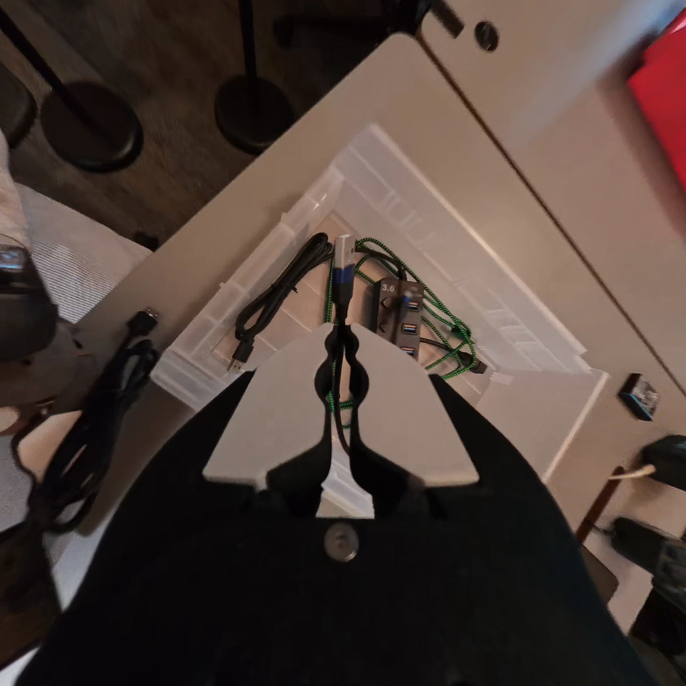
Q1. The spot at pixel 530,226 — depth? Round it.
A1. ~36 cm

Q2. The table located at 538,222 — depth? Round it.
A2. ~36 cm

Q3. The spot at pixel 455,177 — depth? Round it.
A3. ~33 cm

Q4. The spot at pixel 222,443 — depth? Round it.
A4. ~7 cm

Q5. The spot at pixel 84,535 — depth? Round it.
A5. ~24 cm

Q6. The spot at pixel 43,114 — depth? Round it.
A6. ~79 cm

